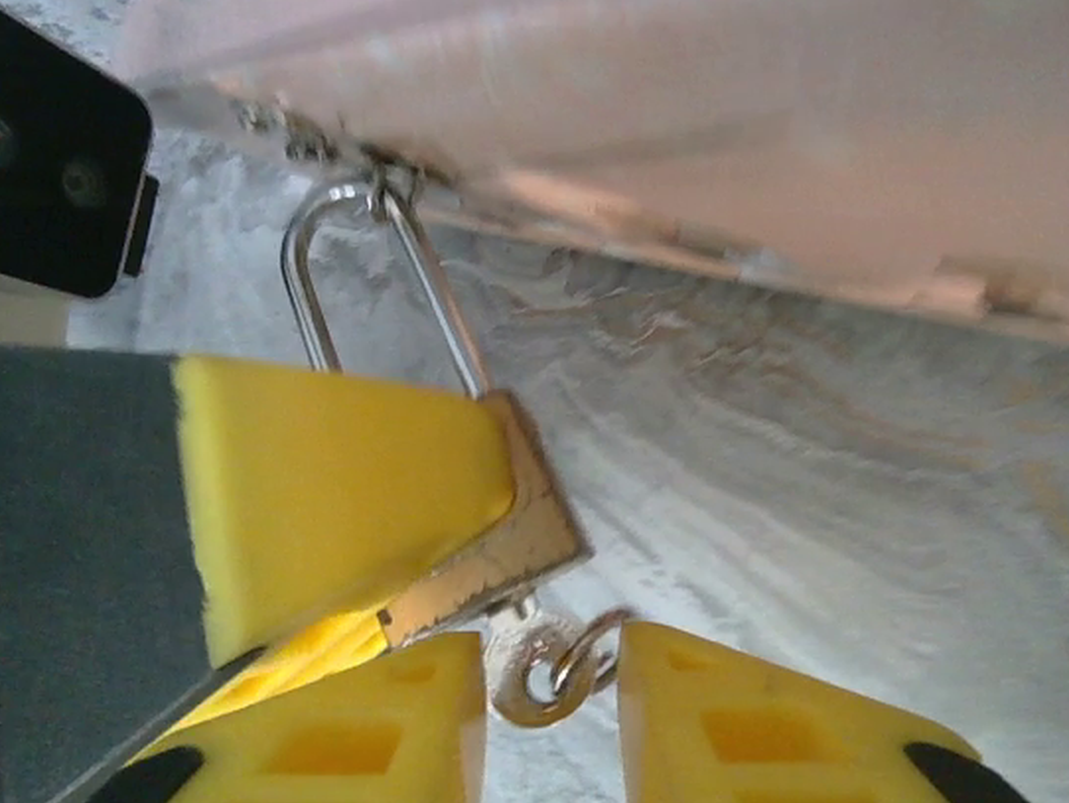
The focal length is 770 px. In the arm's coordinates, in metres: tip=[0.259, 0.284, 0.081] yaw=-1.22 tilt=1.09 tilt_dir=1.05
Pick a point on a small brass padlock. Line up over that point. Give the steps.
Small brass padlock: pixel (513, 551)
Spot straight below the gripper: (587, 663)
Gap right in the image ≈ -0.003 m
Gap up in the image ≈ 0.014 m
Image right, in the arm's axes = (cos(yaw), sin(yaw)) = (cos(-1.22), sin(-1.22)) = (0.344, -0.939)
Image up, in the arm's axes = (-sin(yaw), cos(yaw)) = (0.939, 0.344)
Move = gap right × image right + gap up × image up = -0.003 × (0.344, -0.939) + 0.014 × (0.939, 0.344) = (0.012, 0.008) m
Target = tip + move = (0.259, 0.284) + (0.012, 0.008) = (0.271, 0.292) m
Length of the move = √(0.012² + 0.008²) = 0.014 m
Lined up before moving (within 0.02 m)? 0.014 < 0.02, so yes
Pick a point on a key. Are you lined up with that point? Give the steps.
Key: pixel (539, 659)
Spot straight below the gripper: (587, 663)
Gap right in the image ≈ -0.006 m
Gap up in the image ≈ 0.000 m
Image right, in the arm's axes = (cos(yaw), sin(yaw)) = (cos(-1.22), sin(-1.22)) = (0.344, -0.939)
Image up, in the arm's axes = (-sin(yaw), cos(yaw)) = (0.939, 0.344)
Move = gap right × image right + gap up × image up = -0.006 × (0.344, -0.939) + 0.000 × (0.939, 0.344) = (-0.002, 0.006) m
Target = tip + move = (0.259, 0.284) + (-0.002, 0.006) = (0.257, 0.290) m
Length of the move = √((-0.002)² + 0.006²) = 0.006 m
Lined up (within 0.02 m)? 0.006 < 0.02, so yes
